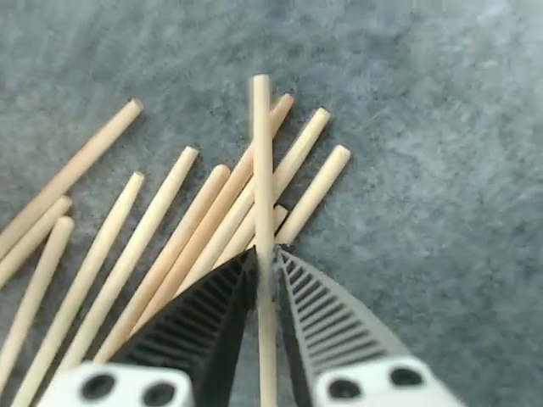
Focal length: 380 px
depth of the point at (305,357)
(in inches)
3.3 inches.
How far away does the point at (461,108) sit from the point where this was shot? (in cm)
Somewhere near 11.5 centimetres.
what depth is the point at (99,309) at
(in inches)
Maybe 5.2 inches.
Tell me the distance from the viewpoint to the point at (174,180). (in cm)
12.5 centimetres from the camera.
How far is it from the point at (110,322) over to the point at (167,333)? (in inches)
About 2.3 inches apart.
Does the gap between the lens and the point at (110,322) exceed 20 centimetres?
no
